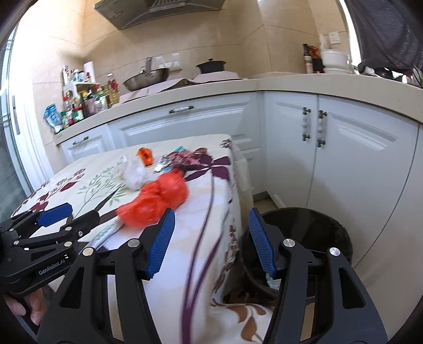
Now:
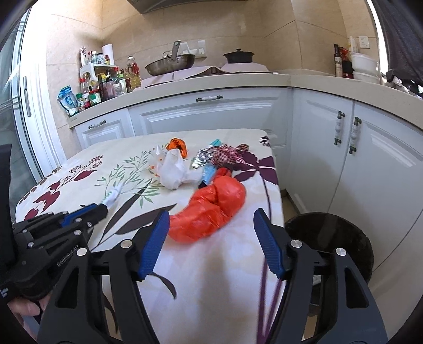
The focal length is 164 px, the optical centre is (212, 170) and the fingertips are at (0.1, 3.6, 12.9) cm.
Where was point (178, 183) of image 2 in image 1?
[139, 184]
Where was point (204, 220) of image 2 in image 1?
[146, 207]
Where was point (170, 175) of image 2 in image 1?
[132, 178]
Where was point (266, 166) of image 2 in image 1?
[219, 165]
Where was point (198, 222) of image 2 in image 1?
[141, 209]
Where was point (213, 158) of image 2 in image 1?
[172, 162]
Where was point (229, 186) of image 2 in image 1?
[170, 180]
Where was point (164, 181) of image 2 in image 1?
[128, 184]
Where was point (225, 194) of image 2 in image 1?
[165, 186]
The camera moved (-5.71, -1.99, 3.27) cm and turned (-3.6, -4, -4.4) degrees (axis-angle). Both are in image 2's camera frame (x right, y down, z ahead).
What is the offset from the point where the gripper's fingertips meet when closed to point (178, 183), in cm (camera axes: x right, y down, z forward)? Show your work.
Match in image 1: (139, 184)
Lens distortion: too large to triangulate
Depth by eye ≈ 23.2 cm
Right of the camera = (x − centre x) × depth / focal length = (178 − 212) × 23.2 / 164 = -4.8 cm
Down from the camera = (y − centre y) × depth / focal length = (183 − 170) × 23.2 / 164 = 1.8 cm
From the fingertips = (right, down, depth) − fingertips = (-4.8, 1.8, 23.2) − (0.1, 3.6, 12.9) = (-4.9, -1.8, 10.3) cm
Would closing now pinch that exact spot? no
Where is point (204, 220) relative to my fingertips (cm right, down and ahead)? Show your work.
Match in image 1: (146, 207)
Lens distortion: too large to triangulate
Depth by eye ≈ 14.4 cm
Right of the camera = (x − centre x) × depth / focal length = (204 − 212) × 14.4 / 164 = -0.7 cm
Down from the camera = (y − centre y) × depth / focal length = (220 − 170) × 14.4 / 164 = 4.4 cm
From the fingertips = (right, down, depth) − fingertips = (-0.7, 4.4, 14.4) − (0.1, 3.6, 12.9) = (-0.8, 0.8, 1.5) cm
Would closing now pinch that exact spot? maybe
